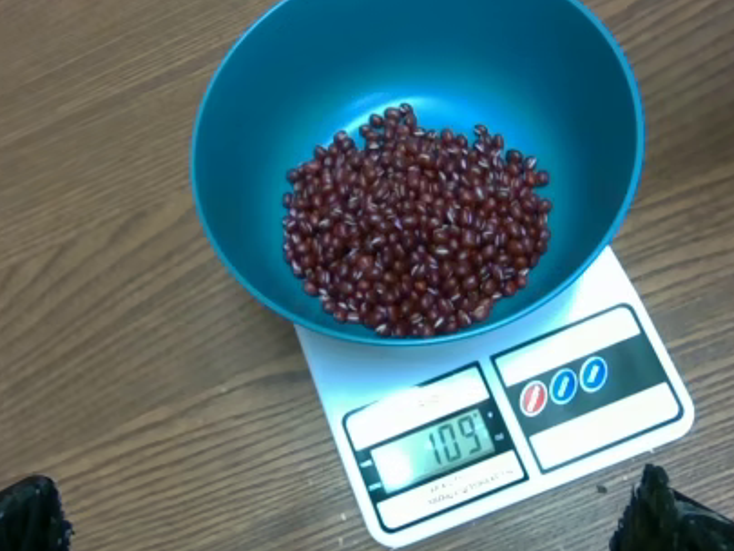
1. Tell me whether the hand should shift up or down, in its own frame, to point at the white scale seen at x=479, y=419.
Down.
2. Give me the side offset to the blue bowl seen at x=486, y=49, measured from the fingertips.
Right by 6.1 centimeters.
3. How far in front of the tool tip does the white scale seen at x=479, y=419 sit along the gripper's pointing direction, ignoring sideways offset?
Roughly 14.4 centimeters.
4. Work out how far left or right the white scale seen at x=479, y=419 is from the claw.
Right by 5.7 centimeters.
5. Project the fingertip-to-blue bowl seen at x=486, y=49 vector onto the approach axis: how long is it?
Roughly 22.1 centimeters.
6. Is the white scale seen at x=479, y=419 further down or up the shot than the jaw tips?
Up.
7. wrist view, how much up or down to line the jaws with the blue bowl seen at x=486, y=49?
Up by 5.9 centimeters.
